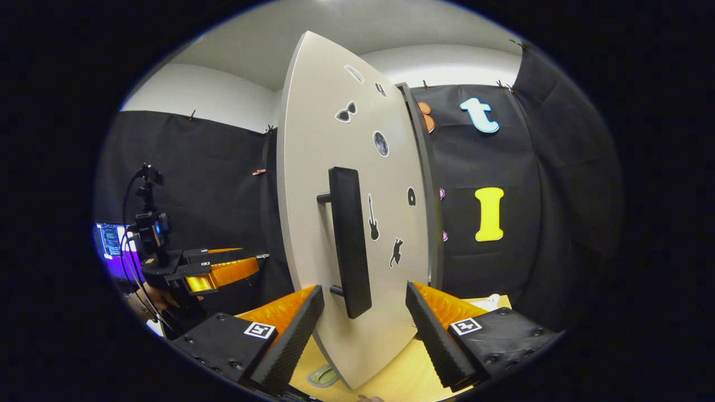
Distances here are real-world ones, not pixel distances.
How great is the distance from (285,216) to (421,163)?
38.2cm

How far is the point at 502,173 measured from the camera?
0.696 m

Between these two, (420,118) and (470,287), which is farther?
(470,287)

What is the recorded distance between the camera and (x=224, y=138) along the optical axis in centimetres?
120.4

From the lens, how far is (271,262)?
1.253 m

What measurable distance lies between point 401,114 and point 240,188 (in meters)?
1.362

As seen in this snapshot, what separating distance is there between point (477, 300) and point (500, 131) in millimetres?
1006

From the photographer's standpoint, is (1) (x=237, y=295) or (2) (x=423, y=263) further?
(1) (x=237, y=295)

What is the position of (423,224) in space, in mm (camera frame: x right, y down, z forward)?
(150, 49, 392)

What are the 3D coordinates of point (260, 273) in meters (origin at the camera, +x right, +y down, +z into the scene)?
(-0.784, 0.615, 1.184)

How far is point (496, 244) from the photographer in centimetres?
71.2

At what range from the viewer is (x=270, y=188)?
4.186 feet

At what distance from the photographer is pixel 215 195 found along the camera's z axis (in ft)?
3.453

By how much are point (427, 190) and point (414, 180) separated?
0.064 meters

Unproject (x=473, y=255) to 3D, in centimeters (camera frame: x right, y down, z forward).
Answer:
(60.5, 29.8, 77.0)

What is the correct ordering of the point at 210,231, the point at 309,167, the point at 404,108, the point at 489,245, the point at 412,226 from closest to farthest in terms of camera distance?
1. the point at 309,167
2. the point at 412,226
3. the point at 404,108
4. the point at 489,245
5. the point at 210,231

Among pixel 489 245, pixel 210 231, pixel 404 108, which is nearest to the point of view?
pixel 404 108

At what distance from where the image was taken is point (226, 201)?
1.112 m

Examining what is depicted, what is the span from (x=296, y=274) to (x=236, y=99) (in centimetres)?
260.7

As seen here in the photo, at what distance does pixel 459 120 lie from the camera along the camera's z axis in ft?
2.582

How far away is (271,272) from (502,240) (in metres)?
1.612

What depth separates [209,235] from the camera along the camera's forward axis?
0.936 meters
